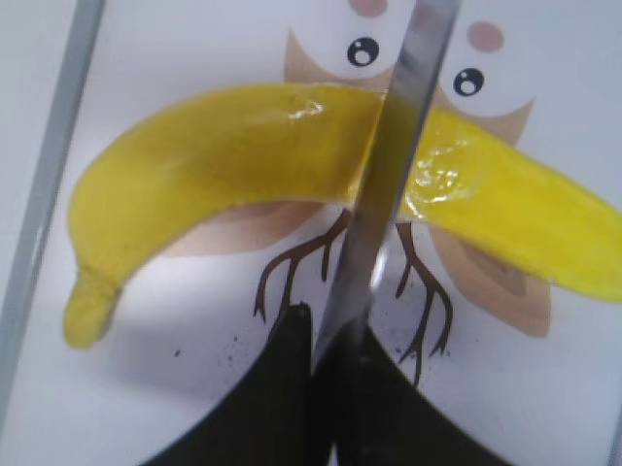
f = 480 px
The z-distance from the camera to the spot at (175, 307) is 15.6 centimetres.
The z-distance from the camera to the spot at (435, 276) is 16.7 centimetres.
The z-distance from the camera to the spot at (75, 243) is 13.4 centimetres.
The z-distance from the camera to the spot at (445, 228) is 14.5 centimetres.
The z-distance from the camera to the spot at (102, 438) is 15.5 centimetres.
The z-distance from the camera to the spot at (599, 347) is 17.8 centimetres.
